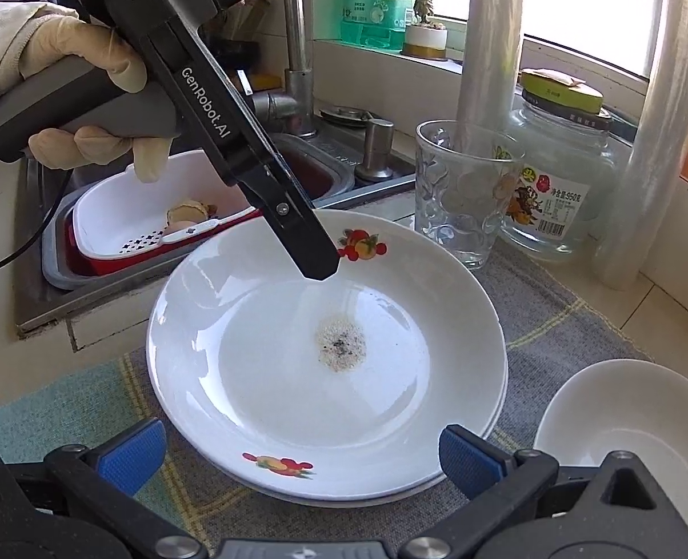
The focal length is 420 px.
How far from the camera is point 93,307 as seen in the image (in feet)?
0.889

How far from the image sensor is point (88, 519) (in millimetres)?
58

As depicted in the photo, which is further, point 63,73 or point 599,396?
point 599,396

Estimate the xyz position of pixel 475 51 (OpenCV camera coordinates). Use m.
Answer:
(0.127, -0.216, 0.347)

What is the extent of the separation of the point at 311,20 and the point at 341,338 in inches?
24.13

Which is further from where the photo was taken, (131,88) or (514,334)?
(514,334)

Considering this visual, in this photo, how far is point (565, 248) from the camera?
0.343 m

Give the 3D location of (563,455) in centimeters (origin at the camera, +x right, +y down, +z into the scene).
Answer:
(11.7, 8.7, 18.6)

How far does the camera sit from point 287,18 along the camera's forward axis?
461 mm

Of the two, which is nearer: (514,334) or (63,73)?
(63,73)

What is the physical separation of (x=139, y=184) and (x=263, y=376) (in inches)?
14.69

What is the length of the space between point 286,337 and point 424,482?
0.376 feet

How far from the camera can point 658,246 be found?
0.330 metres

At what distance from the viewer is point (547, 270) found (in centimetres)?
33.7

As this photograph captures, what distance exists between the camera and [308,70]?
50.8 centimetres

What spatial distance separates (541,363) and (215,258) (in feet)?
0.672

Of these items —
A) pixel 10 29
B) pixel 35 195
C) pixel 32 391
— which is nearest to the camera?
pixel 10 29

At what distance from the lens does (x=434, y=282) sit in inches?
8.94

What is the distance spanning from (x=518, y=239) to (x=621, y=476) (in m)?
0.307

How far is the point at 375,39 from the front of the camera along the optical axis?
0.580m

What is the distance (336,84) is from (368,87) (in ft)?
0.247

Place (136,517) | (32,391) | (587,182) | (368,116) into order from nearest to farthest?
1. (136,517)
2. (32,391)
3. (587,182)
4. (368,116)

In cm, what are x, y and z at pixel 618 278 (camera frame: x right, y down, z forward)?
(24.4, -0.8, 32.2)
